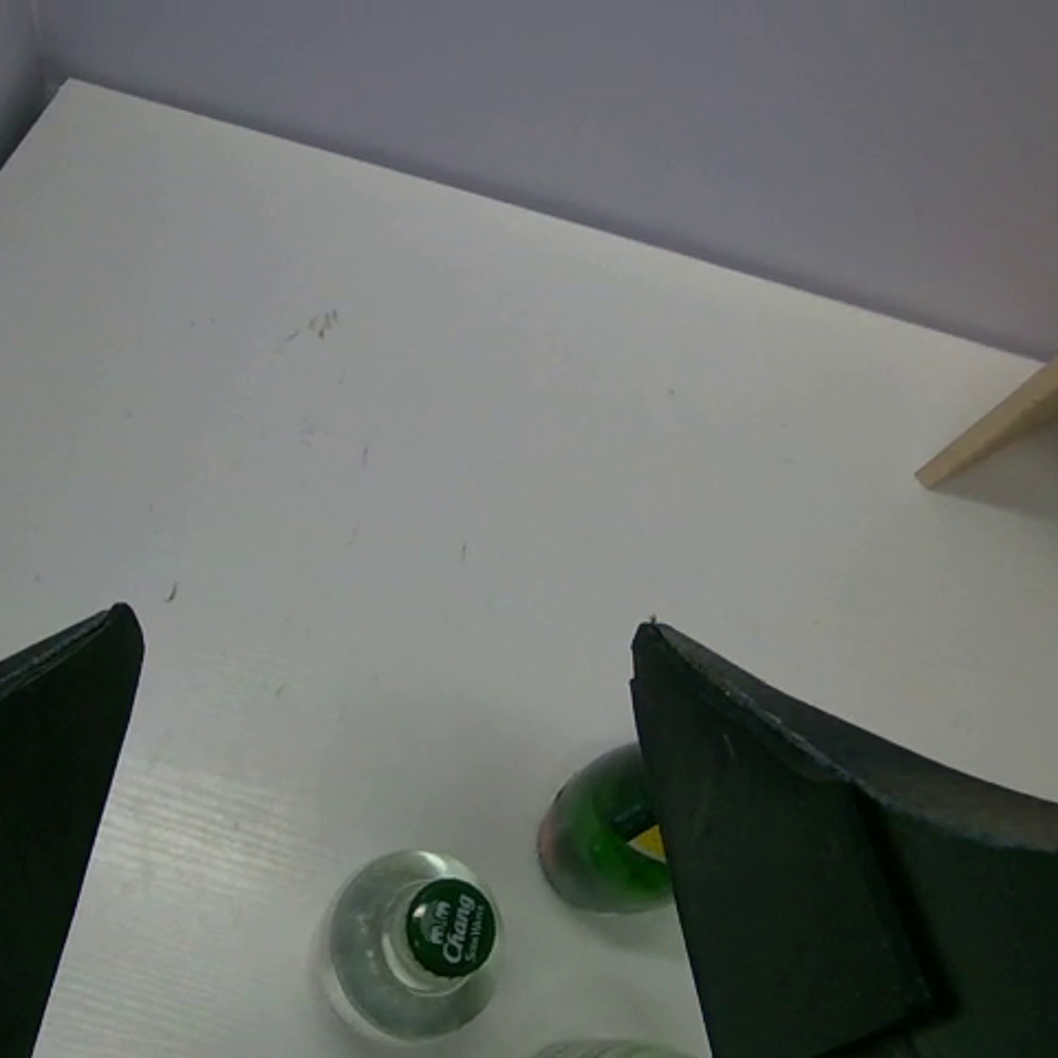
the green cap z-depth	0.250 m
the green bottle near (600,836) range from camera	0.355 m
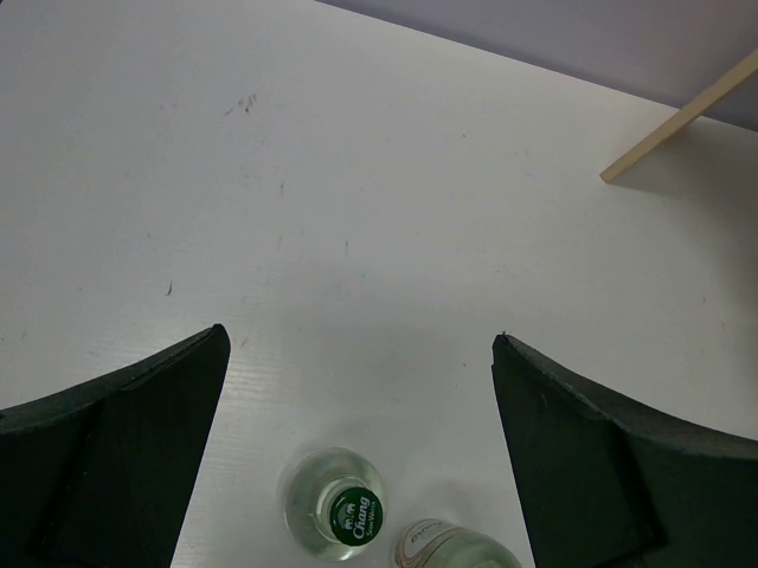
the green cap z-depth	0.225 m
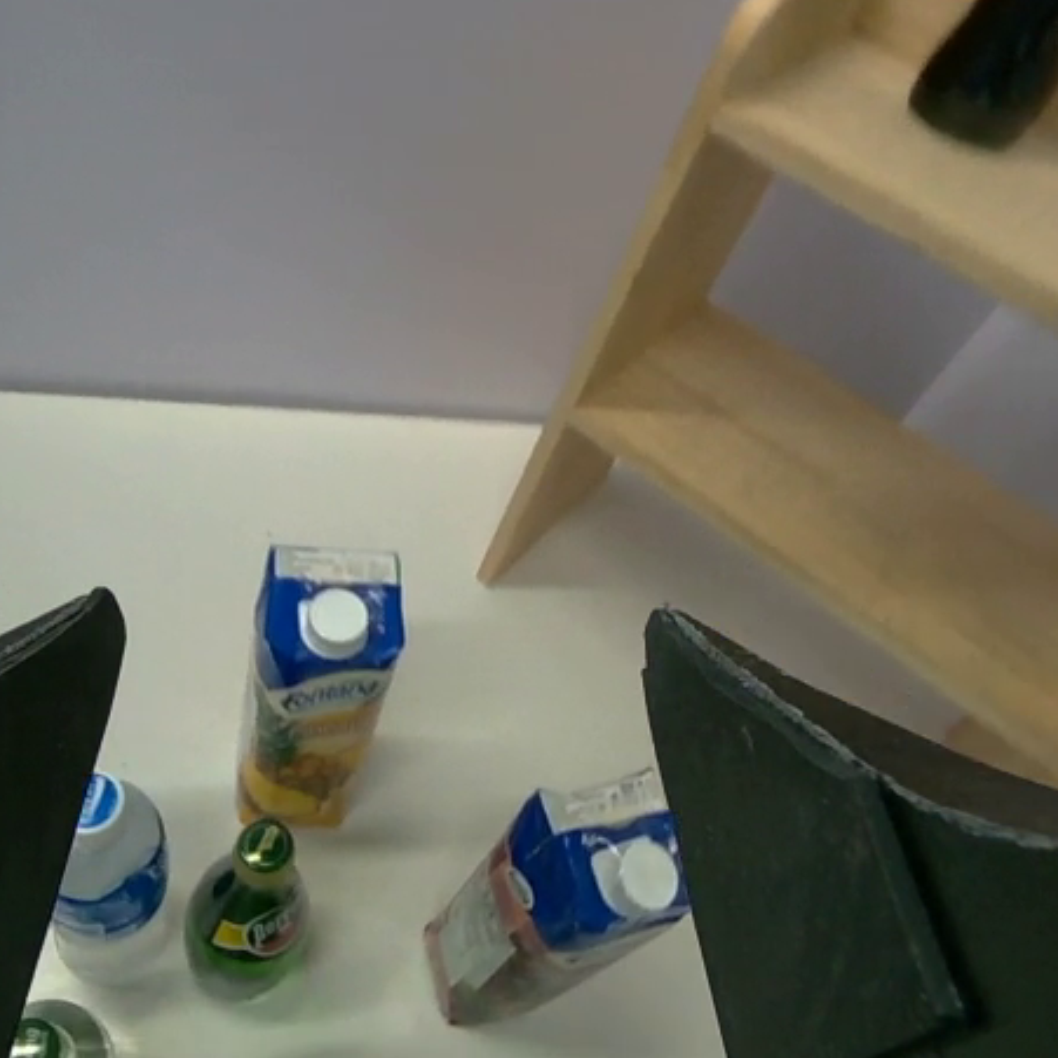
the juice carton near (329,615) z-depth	0.444 m
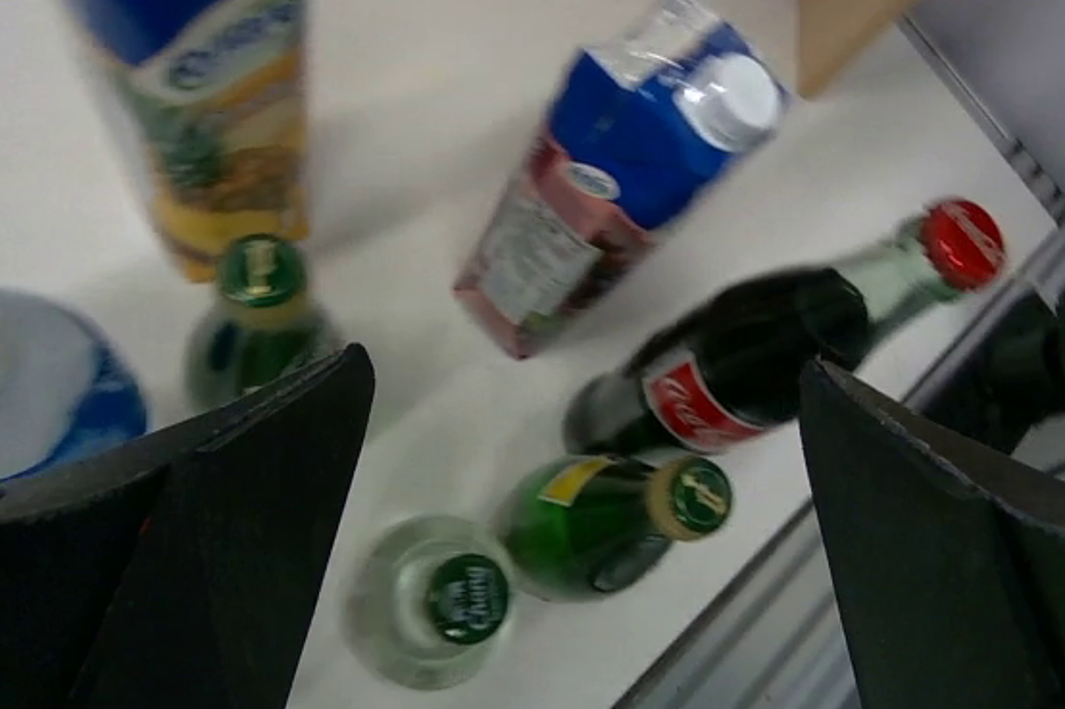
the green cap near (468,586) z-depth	0.236 m
